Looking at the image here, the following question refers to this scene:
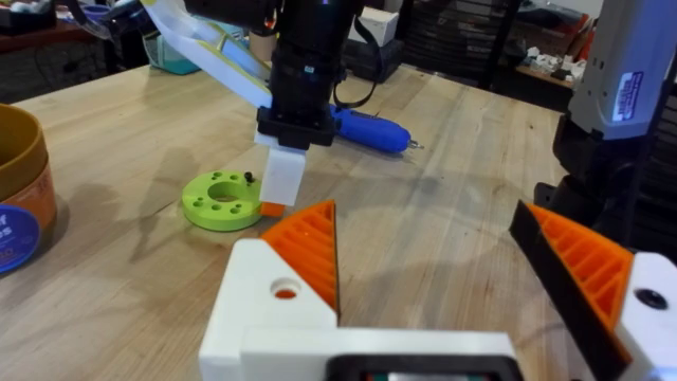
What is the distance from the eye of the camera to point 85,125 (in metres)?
0.512

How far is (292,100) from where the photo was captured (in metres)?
0.326

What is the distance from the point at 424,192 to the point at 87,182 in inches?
15.77

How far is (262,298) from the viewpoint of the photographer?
12.8 cm

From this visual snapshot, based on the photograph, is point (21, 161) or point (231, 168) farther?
point (231, 168)

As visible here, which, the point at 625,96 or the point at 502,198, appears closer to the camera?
the point at 625,96

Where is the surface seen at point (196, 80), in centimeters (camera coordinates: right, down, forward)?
(-25.0, -20.4, 69.2)

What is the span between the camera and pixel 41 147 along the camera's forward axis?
0.308 metres

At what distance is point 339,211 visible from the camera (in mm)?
452

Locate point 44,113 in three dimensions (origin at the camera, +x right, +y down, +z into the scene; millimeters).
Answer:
(-392, -109, 520)

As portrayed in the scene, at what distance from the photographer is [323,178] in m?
0.503

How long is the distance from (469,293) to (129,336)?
29.9 cm

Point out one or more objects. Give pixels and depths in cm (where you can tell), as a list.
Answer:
- ring [220, 199]
- screwdriver [364, 126]: 57.2 cm

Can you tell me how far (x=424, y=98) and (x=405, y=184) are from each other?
35.3 cm

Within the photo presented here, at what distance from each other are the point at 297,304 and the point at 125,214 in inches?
13.05

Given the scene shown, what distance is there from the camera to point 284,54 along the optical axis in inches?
12.22

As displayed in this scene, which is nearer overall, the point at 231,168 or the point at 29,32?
the point at 231,168

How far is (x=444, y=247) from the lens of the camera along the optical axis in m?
0.428
